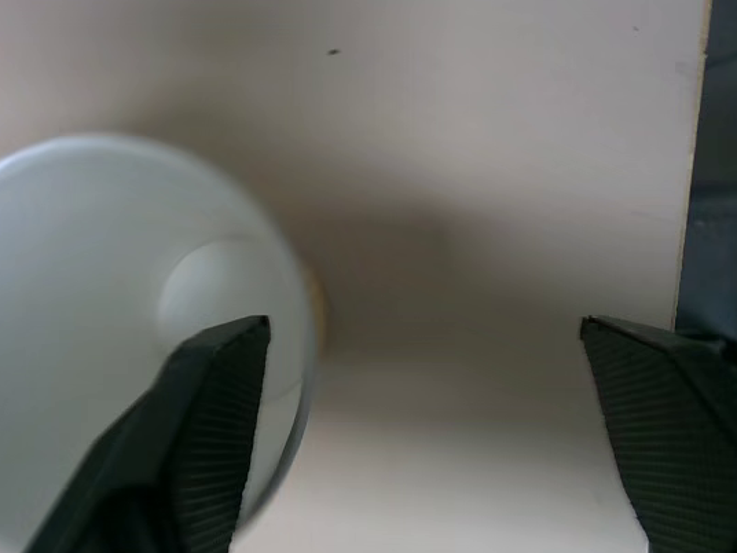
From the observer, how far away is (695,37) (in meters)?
0.166

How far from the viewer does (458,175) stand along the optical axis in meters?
0.170

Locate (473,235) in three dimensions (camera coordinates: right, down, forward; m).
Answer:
(0.033, -0.013, 0.169)

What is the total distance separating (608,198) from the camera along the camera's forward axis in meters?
0.168

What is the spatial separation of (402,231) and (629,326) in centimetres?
8.8

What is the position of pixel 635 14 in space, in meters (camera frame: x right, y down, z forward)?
(0.082, -0.080, 0.166)

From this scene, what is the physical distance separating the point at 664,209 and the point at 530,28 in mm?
70

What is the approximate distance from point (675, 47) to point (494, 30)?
56 mm

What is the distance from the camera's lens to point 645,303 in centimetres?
16.8

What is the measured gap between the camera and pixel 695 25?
6.52 inches

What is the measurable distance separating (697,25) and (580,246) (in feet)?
0.249

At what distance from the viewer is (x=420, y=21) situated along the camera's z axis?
0.555 ft

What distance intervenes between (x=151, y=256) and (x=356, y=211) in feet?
0.209

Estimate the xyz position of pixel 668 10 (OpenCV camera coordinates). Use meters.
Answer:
(0.092, -0.081, 0.166)

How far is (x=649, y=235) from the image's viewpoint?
168 mm

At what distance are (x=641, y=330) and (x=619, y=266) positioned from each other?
0.088 metres

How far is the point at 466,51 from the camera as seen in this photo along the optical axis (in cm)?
16.9

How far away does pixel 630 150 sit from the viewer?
168mm
